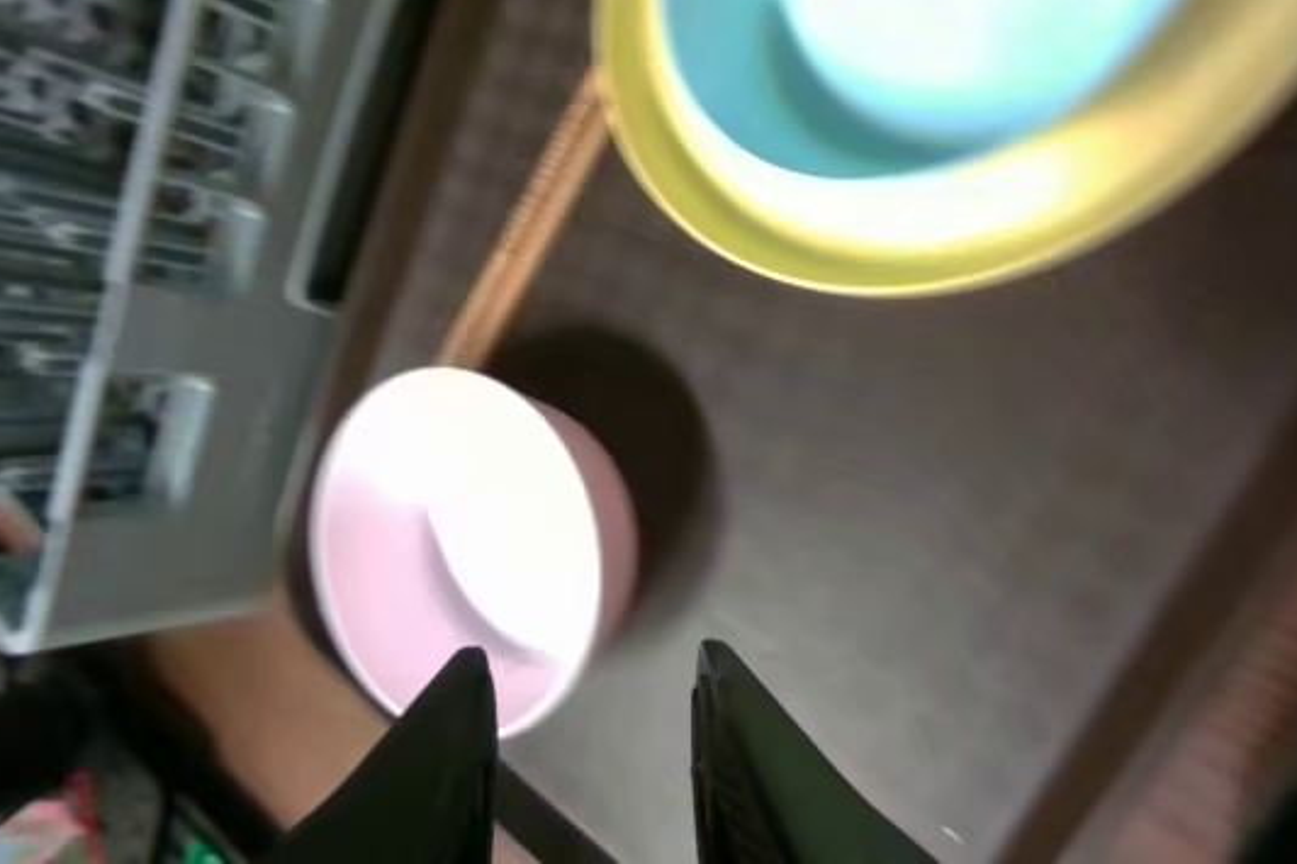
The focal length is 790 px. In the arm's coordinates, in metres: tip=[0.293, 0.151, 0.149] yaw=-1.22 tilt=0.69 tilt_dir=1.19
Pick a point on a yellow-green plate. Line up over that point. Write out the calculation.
Yellow-green plate: at (959, 227)
Where the gripper would land: (865, 547)
Error right in the picture ≈ 0.026 m
Error up in the picture ≈ 0.088 m
Picture right, in the arm's axes = (cos(yaw), sin(yaw)) = (cos(-1.22), sin(-1.22)) = (0.344, -0.939)
Picture up, in the arm's axes = (-sin(yaw), cos(yaw)) = (0.939, 0.344)
Move = error right * picture right + error up * picture up = 0.026 * (0.344, -0.939) + 0.088 * (0.939, 0.344) = (0.092, 0.006) m
Target = tip + move = (0.293, 0.151) + (0.092, 0.006) = (0.385, 0.157) m
Length of the move = sqrt(0.092^2 + 0.006^2) = 0.092 m
Lined up to begin with (within 0.02 m)? 0.092 >= 0.02, so no
